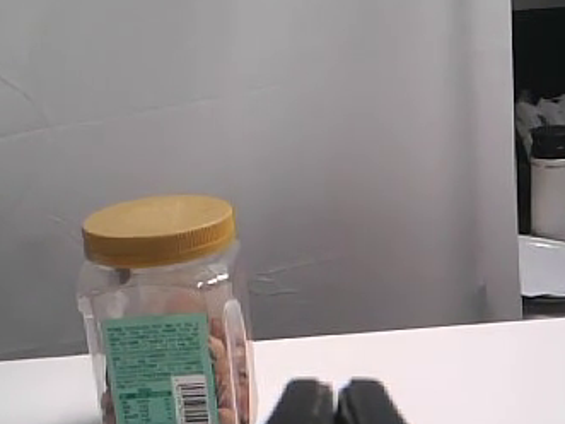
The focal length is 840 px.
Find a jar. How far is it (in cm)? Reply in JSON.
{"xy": [163, 298], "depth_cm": 51.8}
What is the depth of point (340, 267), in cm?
98.7
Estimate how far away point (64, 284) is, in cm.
99.1
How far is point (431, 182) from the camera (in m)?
0.952
